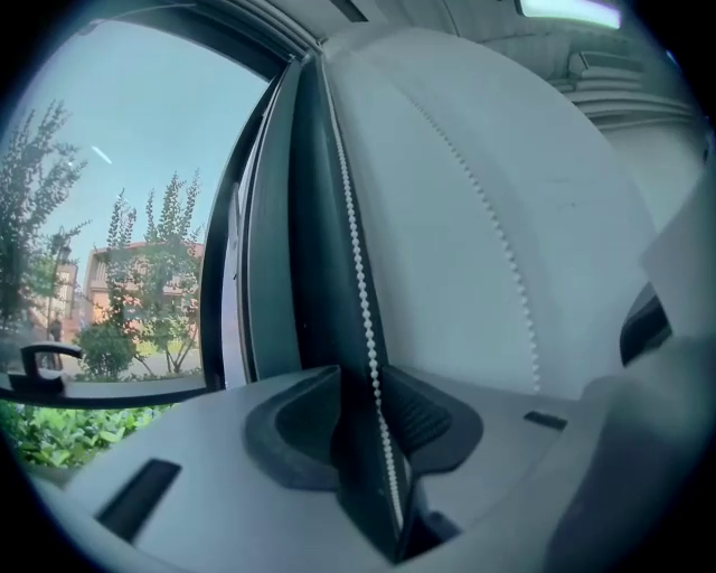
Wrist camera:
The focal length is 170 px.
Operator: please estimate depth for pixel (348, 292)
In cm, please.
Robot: 11.1cm
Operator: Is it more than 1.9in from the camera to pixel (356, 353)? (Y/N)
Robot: Y
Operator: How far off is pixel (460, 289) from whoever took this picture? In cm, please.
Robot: 10.8cm
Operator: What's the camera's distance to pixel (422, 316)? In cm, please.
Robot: 11.8cm
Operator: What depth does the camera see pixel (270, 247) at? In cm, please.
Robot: 10.7cm
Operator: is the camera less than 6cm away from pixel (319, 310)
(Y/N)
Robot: N
